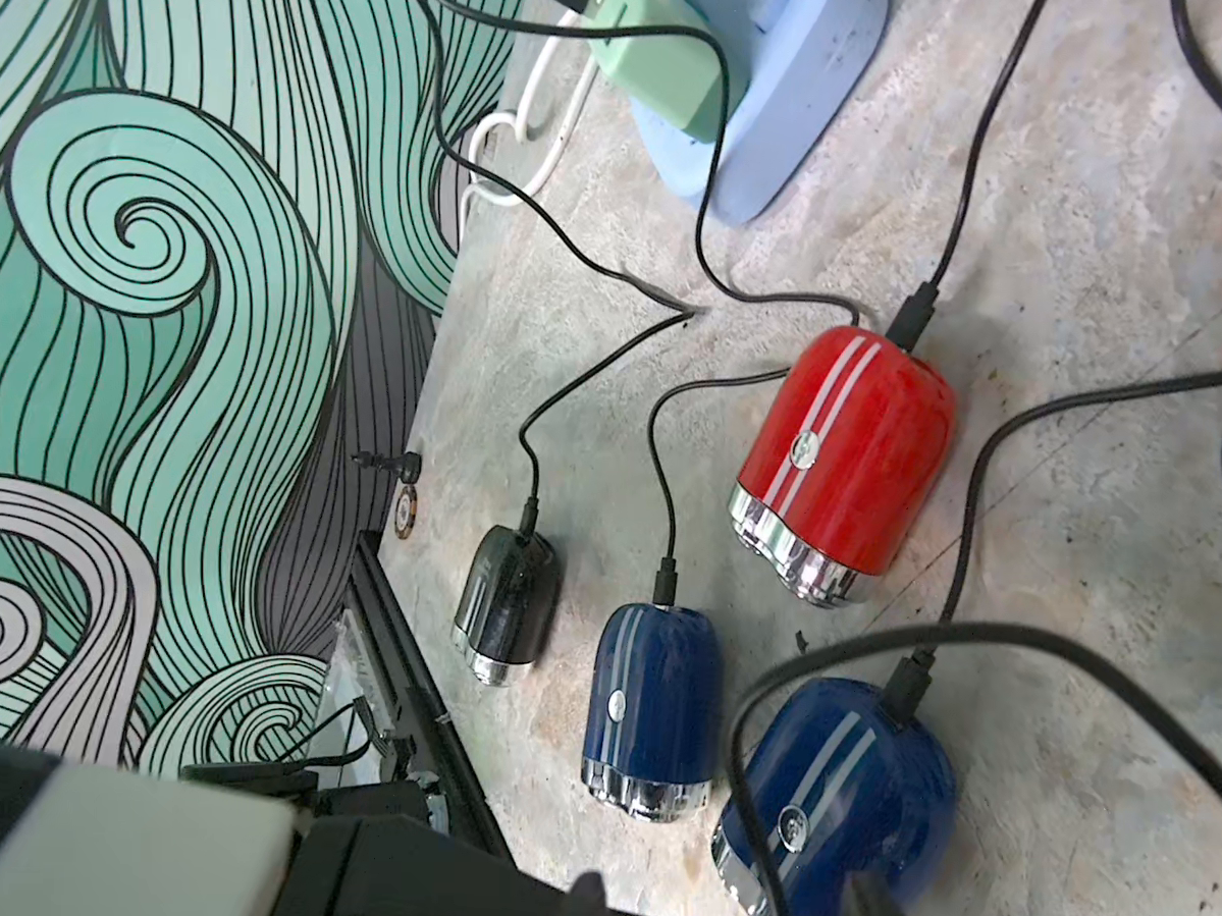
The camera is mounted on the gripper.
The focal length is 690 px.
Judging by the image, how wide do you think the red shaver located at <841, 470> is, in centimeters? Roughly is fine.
5
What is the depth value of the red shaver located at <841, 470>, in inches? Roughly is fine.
7
